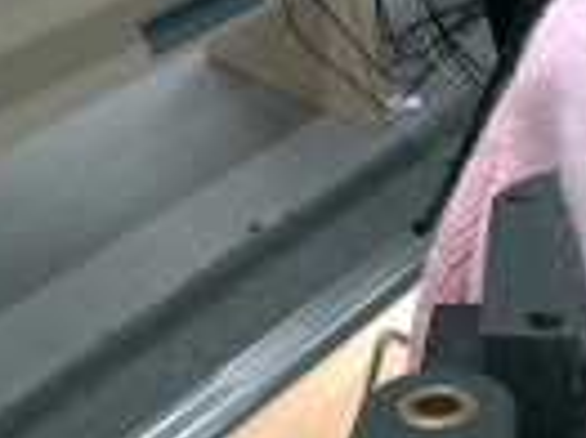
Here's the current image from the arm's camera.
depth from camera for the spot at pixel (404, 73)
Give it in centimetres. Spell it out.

one hundred ninety-eight centimetres

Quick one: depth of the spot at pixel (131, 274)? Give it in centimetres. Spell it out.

one hundred seventy centimetres

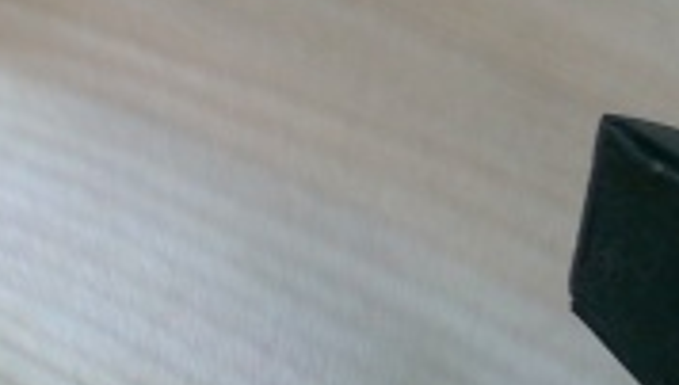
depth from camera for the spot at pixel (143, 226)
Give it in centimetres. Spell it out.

fifteen centimetres

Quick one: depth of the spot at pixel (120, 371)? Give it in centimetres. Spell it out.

fourteen centimetres

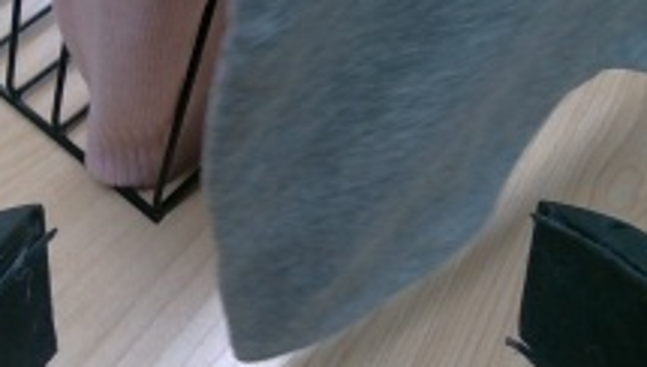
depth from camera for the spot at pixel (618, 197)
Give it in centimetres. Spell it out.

twenty-nine centimetres

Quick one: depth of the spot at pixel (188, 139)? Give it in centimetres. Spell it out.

twenty-five centimetres

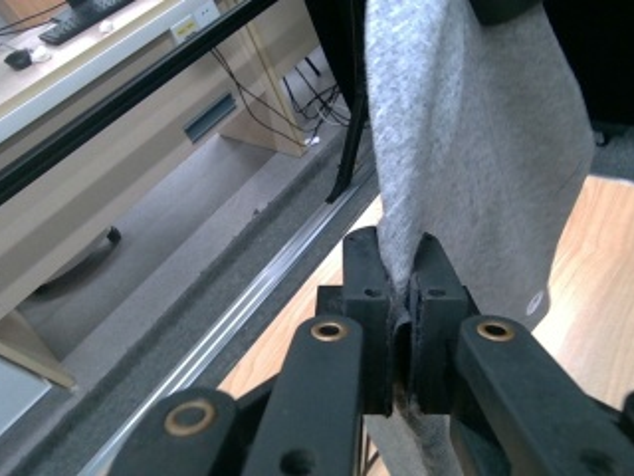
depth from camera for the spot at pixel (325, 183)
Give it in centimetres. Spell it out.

one hundred sixty-one centimetres

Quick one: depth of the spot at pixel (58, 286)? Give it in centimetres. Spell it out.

one hundred seventy-two centimetres

